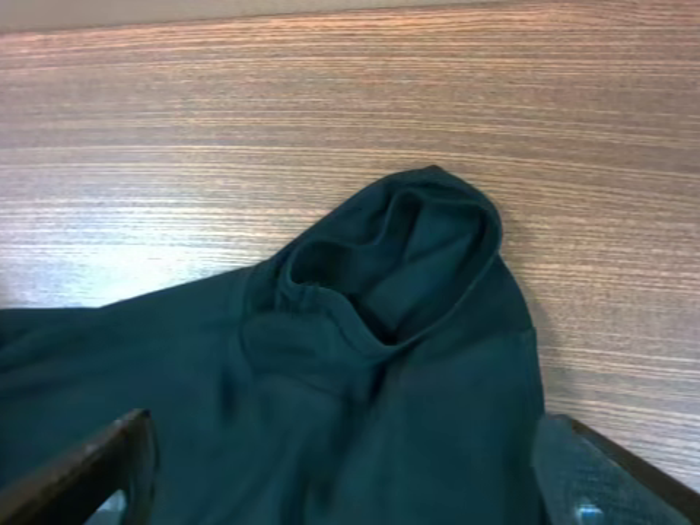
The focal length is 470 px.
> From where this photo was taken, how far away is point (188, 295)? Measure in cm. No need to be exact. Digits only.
27
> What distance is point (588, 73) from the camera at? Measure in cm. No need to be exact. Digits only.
28
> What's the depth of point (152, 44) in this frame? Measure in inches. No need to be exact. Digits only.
13
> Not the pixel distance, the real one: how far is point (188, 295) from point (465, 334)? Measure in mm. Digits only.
156
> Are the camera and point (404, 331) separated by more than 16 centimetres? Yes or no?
yes
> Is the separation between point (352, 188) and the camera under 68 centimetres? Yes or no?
yes
